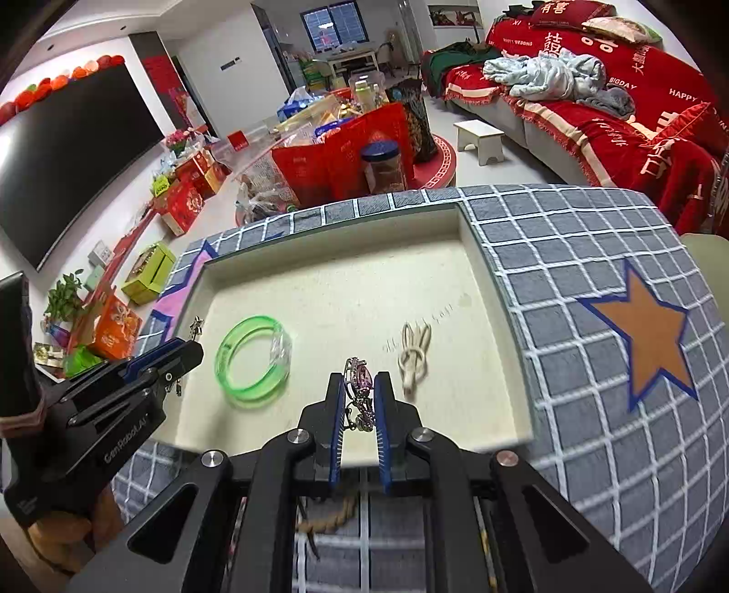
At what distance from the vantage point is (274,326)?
0.739 feet

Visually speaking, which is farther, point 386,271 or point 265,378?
point 386,271

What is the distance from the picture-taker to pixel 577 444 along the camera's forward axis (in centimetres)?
12.6

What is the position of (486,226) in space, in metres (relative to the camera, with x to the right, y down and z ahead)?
(0.137, -0.090, 0.263)

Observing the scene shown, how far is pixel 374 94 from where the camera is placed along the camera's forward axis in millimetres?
774

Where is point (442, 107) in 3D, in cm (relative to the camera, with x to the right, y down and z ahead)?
(81.9, -195.9, 207.3)

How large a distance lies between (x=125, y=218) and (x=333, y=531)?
2.582 metres

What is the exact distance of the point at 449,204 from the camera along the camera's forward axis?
9.47 inches

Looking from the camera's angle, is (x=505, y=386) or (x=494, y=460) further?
(x=505, y=386)

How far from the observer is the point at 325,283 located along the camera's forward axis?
26.6 cm

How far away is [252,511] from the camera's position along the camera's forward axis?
0.154 ft

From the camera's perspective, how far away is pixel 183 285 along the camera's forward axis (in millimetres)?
348

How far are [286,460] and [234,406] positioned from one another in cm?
17.2

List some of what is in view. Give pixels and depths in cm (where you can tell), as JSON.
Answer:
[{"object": "brown cord", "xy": [333, 520]}, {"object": "checked cloth", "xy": [570, 274], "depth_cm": 19.9}, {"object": "small purple-stoned ornament", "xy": [360, 379], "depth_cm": 12.2}]

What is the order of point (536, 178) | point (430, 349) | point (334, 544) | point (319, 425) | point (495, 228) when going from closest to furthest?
point (319, 425) → point (334, 544) → point (430, 349) → point (495, 228) → point (536, 178)

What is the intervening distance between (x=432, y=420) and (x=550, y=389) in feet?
0.288

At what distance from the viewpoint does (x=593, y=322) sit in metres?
0.168

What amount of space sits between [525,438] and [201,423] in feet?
0.815
